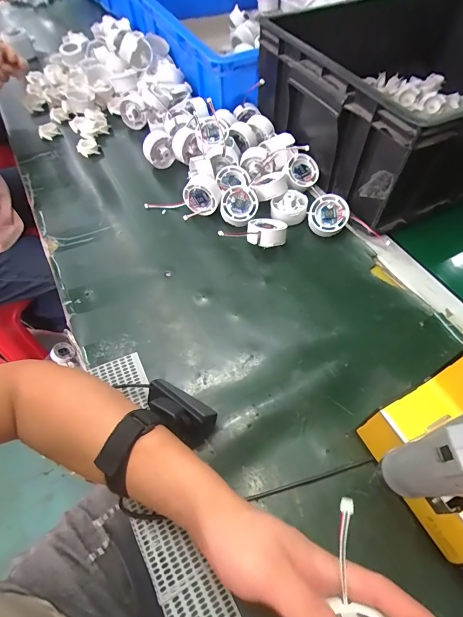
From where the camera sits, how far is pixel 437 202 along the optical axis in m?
0.502

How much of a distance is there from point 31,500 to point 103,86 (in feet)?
3.704

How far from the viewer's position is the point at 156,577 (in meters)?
0.282

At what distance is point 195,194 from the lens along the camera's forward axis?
19.88 inches

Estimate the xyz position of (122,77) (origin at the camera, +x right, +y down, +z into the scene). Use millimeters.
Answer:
(-211, -444, 648)

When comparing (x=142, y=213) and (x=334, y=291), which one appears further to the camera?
(x=142, y=213)

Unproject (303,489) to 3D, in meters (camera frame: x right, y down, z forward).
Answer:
(0.068, 0.171, 0.317)

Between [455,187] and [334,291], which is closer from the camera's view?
[334,291]

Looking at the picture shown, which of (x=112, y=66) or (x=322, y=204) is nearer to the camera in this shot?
(x=322, y=204)

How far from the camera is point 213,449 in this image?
0.332 m

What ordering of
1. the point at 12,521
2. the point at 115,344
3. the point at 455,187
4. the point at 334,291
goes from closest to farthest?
the point at 115,344, the point at 334,291, the point at 455,187, the point at 12,521

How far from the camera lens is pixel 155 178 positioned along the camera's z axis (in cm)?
61.3

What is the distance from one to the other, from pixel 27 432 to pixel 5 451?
0.978 metres

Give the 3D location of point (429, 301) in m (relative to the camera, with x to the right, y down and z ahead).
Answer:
(0.253, -0.009, 0.431)

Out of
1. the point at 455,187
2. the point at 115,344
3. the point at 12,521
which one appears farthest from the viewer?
the point at 12,521

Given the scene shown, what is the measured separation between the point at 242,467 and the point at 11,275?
70.0 centimetres

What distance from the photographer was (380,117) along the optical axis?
389 millimetres

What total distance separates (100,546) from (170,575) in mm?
220

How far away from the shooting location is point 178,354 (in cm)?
39.6

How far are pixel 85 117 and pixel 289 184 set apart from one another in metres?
0.460

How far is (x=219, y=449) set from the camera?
13.17 inches

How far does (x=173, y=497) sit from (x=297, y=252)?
0.355 m

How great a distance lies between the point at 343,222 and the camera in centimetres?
47.8
